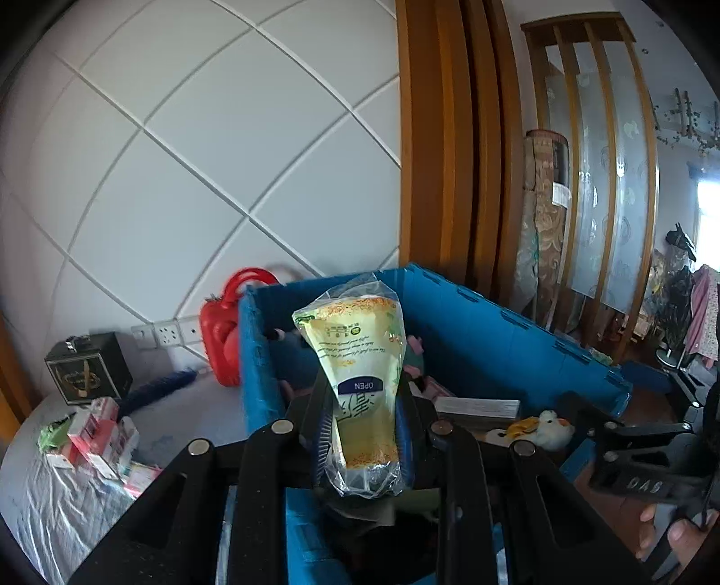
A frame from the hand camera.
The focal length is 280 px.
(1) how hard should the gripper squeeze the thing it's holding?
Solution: gently, the packaging could crush or tear
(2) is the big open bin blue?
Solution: yes, it's blue
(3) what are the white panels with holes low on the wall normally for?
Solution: plugging in electrical devices
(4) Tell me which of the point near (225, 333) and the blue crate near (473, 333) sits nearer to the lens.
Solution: blue crate
